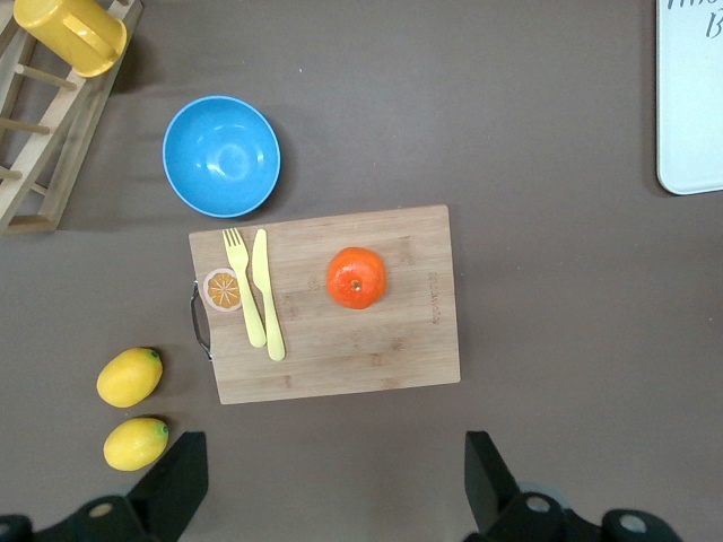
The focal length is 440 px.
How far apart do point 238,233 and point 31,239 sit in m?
0.283

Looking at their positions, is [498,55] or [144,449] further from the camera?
[144,449]

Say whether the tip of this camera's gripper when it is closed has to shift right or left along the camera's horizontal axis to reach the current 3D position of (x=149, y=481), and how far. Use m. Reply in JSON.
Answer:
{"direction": "left", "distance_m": 0.048}

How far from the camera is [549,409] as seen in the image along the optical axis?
0.605 meters

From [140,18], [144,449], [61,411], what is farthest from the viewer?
[61,411]

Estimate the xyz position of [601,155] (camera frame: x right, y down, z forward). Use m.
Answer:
(0.295, -0.151, 0.543)

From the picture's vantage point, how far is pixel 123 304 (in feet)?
1.921

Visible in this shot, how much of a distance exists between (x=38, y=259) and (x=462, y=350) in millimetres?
578

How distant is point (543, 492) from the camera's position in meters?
0.628

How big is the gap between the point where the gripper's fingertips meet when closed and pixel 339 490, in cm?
53.1

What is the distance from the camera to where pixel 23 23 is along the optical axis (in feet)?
1.347

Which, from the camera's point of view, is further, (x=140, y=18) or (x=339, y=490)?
(x=339, y=490)

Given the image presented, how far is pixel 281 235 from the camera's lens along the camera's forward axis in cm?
55.0

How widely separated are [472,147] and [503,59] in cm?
10.8

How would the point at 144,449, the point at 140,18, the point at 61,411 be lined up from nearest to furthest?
the point at 140,18 < the point at 144,449 < the point at 61,411

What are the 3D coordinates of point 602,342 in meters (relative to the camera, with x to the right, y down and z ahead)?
(0.320, 0.090, 0.587)

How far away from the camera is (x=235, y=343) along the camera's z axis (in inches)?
22.73

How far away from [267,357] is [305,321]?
0.239ft

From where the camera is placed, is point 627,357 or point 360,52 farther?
point 627,357

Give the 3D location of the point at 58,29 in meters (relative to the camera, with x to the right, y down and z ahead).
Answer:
(-0.294, -0.236, 0.417)

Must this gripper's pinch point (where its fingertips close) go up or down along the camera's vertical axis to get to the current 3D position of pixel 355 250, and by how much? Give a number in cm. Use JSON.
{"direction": "up", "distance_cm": 9.3}

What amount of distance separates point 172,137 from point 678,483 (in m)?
0.821

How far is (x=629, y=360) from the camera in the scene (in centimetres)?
59.1

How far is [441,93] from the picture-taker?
0.532 m

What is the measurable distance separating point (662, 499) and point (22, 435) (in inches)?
36.50

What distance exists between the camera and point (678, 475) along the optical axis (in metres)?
0.620

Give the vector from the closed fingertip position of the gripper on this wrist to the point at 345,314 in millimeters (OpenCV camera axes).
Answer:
(-16, -12, 404)
